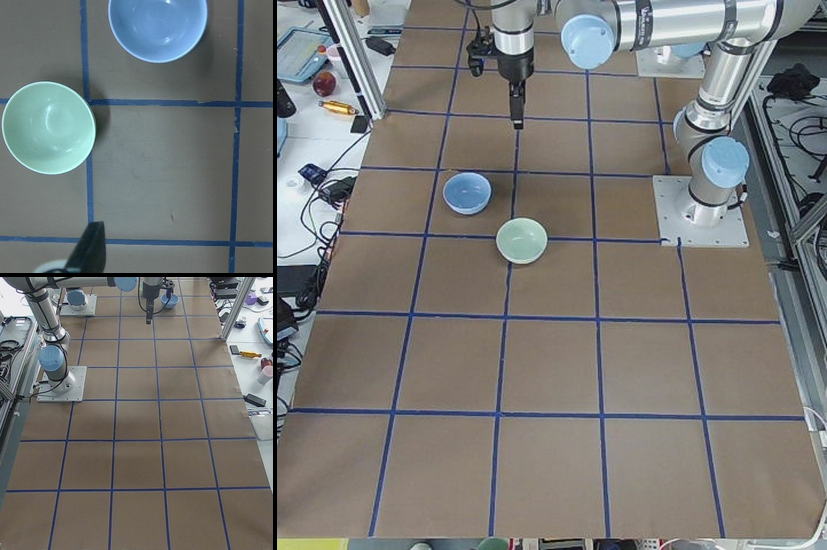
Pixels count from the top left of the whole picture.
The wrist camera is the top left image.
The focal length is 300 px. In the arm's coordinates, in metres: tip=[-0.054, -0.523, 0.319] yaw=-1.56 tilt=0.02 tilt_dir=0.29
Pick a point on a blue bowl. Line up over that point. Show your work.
Blue bowl: at (157, 11)
Spot straight below the gripper: (181, 137)
Offset right in the image ≈ -0.032 m
Offset up in the image ≈ 0.192 m
Image right, in the arm's axes = (cos(yaw), sin(yaw)) = (cos(-1.56), sin(-1.56)) = (0.011, -1.000)
Image up, in the arm's axes = (-sin(yaw), cos(yaw)) = (1.000, 0.011)
Move = offset right × image right + offset up × image up = -0.032 × (0.011, -1.000) + 0.192 × (1.000, 0.011) = (0.192, 0.034) m
Goal = tip + move = (-0.054, -0.523) + (0.192, 0.034) = (0.138, -0.489) m
Distance to move = √(0.192² + 0.034²) = 0.195 m
Lined up to begin with (within 0.02 m)? 0.195 ≥ 0.02, so no
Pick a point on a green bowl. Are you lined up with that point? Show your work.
Green bowl: at (49, 127)
Spot straight below the gripper: (181, 137)
Offset right in the image ≈ -0.208 m
Offset up in the image ≈ 0.022 m
Image right, in the arm's axes = (cos(yaw), sin(yaw)) = (cos(-1.56), sin(-1.56)) = (0.011, -1.000)
Image up, in the arm's axes = (-sin(yaw), cos(yaw)) = (1.000, 0.011)
Move = offset right × image right + offset up × image up = -0.208 × (0.011, -1.000) + 0.022 × (1.000, 0.011) = (0.020, 0.208) m
Goal = tip + move = (-0.054, -0.523) + (0.020, 0.208) = (-0.034, -0.315) m
Distance to move = √(0.020² + 0.208²) = 0.209 m
Lined up (within 0.02 m)? 0.209 ≥ 0.02, so no
